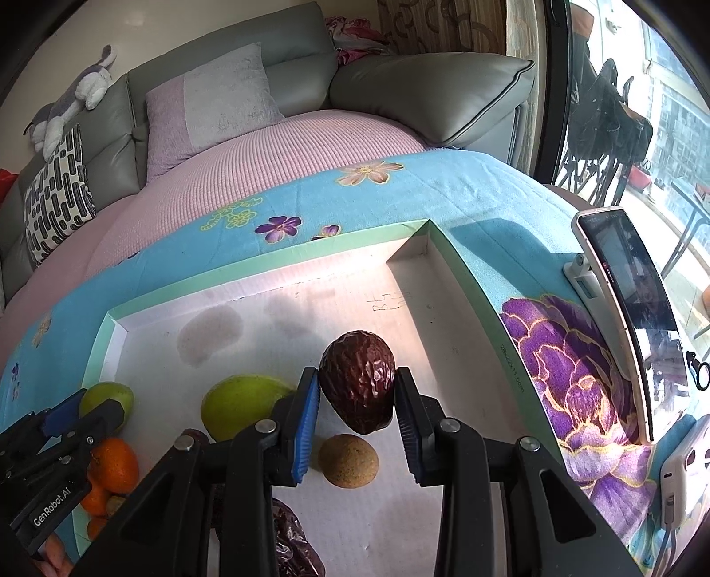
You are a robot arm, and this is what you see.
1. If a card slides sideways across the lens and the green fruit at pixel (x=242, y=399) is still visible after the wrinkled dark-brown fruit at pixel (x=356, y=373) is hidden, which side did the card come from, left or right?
right
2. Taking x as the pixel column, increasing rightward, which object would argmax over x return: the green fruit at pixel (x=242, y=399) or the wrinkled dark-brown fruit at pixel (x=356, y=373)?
the wrinkled dark-brown fruit
